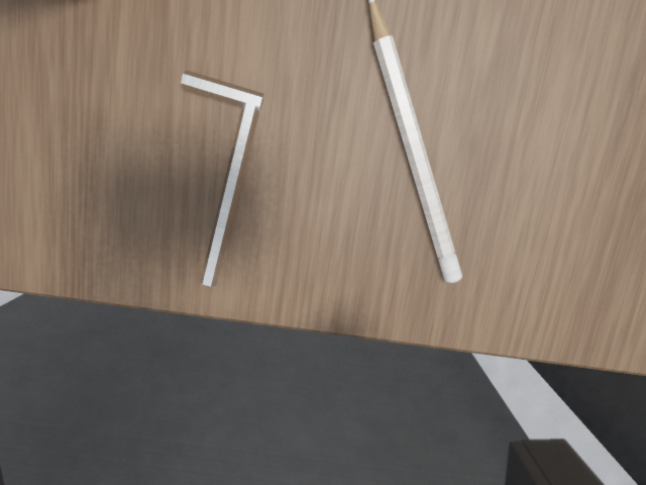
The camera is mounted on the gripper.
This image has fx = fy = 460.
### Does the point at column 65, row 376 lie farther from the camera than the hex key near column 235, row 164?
Yes.

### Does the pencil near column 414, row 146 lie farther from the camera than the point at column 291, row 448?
No.

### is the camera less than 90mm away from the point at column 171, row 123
No.

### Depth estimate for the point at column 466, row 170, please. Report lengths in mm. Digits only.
196

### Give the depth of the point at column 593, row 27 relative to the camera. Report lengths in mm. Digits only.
183

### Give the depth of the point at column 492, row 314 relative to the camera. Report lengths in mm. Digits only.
211

